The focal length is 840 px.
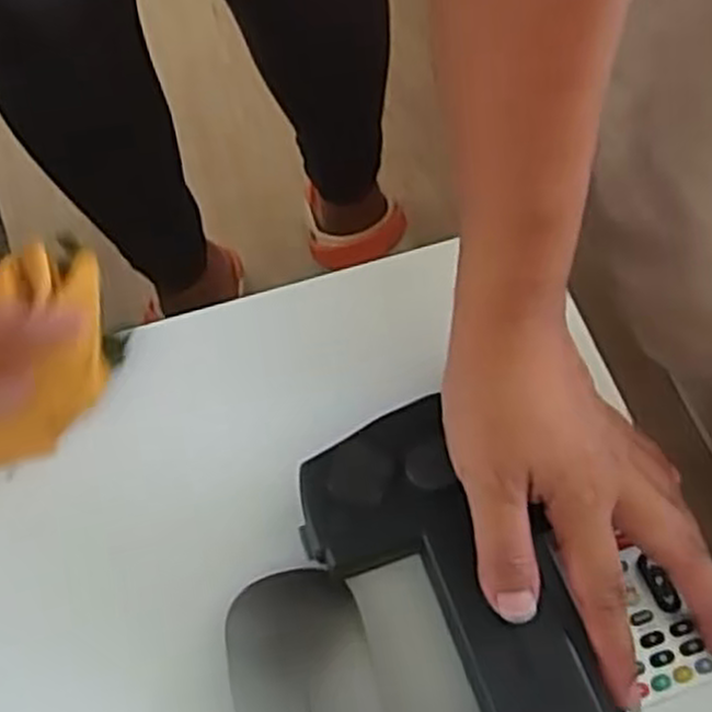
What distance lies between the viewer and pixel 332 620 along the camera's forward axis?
1.137 ft

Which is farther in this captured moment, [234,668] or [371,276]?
[371,276]

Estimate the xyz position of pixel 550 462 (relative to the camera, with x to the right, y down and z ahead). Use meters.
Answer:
(0.070, 0.039, 0.311)

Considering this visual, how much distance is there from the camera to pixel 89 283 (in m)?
0.397

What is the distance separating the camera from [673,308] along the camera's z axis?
1.562ft

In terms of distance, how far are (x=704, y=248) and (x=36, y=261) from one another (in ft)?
1.122

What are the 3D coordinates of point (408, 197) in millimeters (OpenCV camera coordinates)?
(57, -178, 940)

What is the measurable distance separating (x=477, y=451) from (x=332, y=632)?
0.324 feet

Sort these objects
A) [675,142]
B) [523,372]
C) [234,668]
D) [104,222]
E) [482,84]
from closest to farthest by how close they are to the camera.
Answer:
1. [482,84]
2. [523,372]
3. [234,668]
4. [675,142]
5. [104,222]

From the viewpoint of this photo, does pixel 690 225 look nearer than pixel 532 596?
No

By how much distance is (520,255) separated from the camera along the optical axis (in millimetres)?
299

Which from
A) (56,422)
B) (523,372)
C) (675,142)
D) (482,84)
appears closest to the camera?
(482,84)

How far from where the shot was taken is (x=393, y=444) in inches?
13.59

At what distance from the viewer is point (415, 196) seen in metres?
0.937

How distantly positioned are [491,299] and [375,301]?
0.422 feet

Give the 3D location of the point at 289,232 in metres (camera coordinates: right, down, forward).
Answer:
(-0.076, -0.140, 0.944)

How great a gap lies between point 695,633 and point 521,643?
0.071 meters

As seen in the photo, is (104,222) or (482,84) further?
(104,222)

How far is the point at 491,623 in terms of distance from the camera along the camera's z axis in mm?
325

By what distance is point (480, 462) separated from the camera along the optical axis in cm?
31.3

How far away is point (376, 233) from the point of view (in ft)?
2.747

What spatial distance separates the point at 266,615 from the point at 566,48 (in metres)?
0.243

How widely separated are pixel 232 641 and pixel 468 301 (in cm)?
16.8
